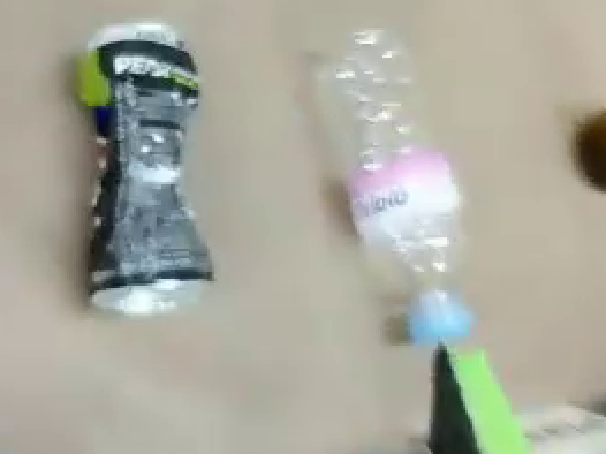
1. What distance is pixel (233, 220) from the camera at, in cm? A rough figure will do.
~43 centimeters
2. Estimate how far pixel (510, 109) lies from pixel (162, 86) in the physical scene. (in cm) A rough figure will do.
~26 centimeters
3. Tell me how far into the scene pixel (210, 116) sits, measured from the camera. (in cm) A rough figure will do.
~44 centimeters
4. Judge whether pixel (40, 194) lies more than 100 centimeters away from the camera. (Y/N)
N
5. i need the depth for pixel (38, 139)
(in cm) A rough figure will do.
~39 centimeters
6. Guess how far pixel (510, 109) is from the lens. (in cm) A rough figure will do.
~55 centimeters
